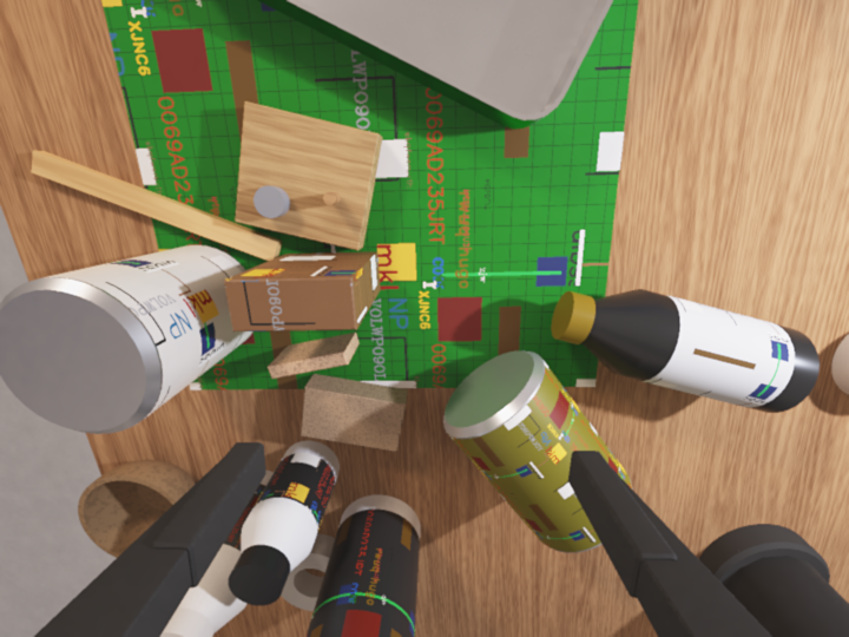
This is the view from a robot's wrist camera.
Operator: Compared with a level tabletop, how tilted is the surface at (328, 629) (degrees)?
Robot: About 90 degrees.
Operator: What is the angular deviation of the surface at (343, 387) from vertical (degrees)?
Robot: About 1 degree.
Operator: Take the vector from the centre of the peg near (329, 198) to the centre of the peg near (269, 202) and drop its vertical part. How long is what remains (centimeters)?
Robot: About 4 cm.
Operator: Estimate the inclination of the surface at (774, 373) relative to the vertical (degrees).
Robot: About 82 degrees.
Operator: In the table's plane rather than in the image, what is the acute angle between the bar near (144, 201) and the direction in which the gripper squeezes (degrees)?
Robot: About 19 degrees.
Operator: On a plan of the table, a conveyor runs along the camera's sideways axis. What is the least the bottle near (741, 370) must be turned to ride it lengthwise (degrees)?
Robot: About 14 degrees.
